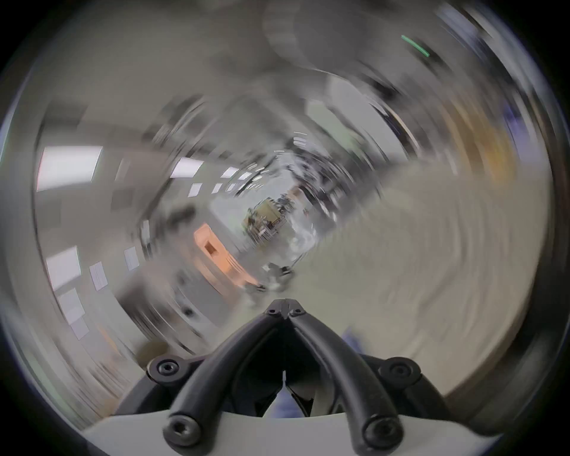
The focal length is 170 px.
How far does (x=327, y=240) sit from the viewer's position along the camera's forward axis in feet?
3.819

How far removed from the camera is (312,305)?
653mm

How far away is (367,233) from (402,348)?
64.9 centimetres

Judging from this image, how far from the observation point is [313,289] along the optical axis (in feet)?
2.503

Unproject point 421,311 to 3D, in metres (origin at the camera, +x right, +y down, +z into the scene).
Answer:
(0.357, 0.218, 0.311)

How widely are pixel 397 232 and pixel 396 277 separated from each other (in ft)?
0.876

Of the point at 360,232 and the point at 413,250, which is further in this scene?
the point at 360,232

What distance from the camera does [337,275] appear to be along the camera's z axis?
2.372ft

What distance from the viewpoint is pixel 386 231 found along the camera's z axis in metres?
0.724

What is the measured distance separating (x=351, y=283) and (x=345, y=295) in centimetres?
6.4

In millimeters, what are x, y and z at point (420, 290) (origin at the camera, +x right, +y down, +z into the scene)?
(392, 179, 361)

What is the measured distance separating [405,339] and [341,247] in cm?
66.1

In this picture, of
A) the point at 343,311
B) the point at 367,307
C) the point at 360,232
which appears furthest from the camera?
the point at 360,232

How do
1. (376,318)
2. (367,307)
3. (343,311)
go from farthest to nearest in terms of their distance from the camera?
(343,311) → (367,307) → (376,318)

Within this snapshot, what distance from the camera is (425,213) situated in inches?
22.91

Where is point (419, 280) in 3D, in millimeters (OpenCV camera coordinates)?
(411, 156, 391)

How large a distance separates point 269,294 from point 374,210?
0.867 m

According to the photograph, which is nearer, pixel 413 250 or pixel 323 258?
pixel 413 250

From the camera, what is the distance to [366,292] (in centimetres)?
52.0

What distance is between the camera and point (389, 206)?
88.3 centimetres

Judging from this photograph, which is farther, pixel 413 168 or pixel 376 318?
pixel 413 168

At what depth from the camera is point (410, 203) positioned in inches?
28.59

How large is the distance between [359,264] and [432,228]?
0.351 meters
